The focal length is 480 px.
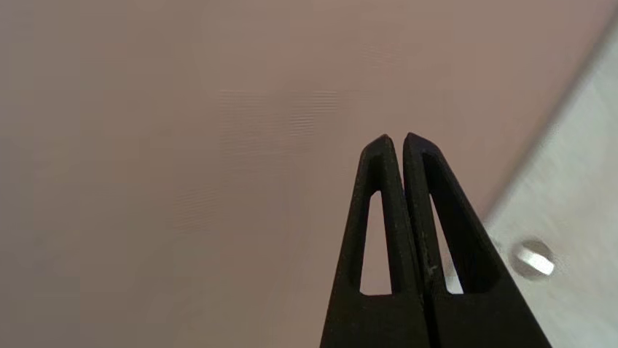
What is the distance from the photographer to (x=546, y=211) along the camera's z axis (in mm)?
686

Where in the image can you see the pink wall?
(111, 86)

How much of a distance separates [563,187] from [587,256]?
0.108 m

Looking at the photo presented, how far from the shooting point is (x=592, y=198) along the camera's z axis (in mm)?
670

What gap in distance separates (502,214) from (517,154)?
9.8 cm

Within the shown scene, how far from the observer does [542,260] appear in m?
0.665

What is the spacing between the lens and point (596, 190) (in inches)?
26.45

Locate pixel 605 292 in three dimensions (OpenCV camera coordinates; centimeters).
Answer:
(41.6, 16.6, 62.3)

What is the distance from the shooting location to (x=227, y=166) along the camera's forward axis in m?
0.326

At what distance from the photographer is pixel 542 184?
0.701 metres

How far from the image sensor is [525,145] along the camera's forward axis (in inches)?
26.92

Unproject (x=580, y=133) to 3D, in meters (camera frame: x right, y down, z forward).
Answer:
(0.429, -0.065, 0.708)

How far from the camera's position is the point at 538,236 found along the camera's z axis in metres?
0.679
